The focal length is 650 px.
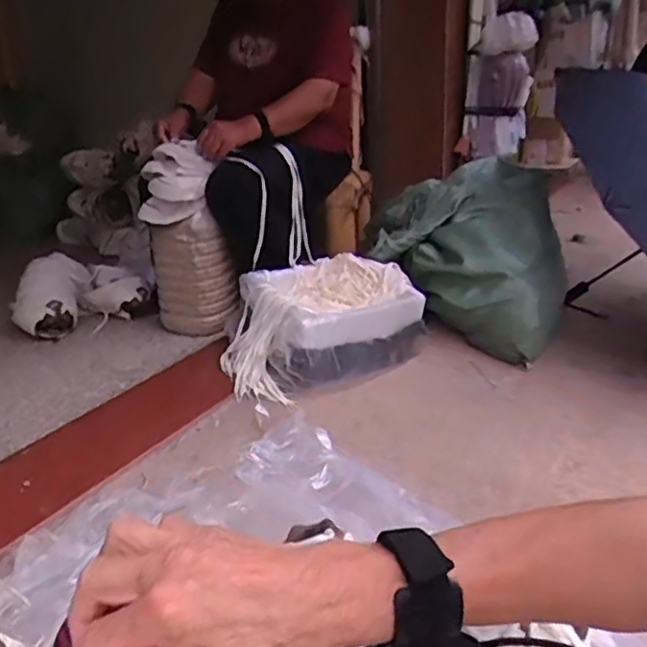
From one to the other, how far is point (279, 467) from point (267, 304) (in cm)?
38.6

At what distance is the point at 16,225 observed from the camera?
7.639ft

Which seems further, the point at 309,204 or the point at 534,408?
the point at 309,204

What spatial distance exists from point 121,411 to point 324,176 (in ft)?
2.33

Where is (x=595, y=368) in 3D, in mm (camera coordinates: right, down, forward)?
(629, 103, 1504)

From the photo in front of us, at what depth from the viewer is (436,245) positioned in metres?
1.53

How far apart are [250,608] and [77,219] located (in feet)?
7.16

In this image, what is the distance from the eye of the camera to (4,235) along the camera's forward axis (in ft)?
7.70

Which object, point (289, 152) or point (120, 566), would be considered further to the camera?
point (289, 152)

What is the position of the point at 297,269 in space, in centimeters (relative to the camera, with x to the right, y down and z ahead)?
(-5.9, -12.2, 146.6)

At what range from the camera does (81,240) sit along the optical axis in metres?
2.22

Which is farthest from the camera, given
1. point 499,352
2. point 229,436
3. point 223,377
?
point 499,352

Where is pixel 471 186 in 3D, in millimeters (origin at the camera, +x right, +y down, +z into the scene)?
(365, -337, 1602)

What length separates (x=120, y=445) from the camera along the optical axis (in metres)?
1.16

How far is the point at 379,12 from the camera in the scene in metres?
1.73

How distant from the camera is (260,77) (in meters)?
1.52

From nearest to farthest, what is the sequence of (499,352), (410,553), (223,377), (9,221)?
(410,553)
(223,377)
(499,352)
(9,221)

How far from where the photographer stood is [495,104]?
6.011 feet

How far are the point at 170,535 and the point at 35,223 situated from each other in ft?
7.33

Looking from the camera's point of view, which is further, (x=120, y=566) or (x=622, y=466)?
(x=622, y=466)

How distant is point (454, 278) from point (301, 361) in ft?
1.44

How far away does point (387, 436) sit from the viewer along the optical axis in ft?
4.33

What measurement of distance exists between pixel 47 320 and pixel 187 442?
0.56 m
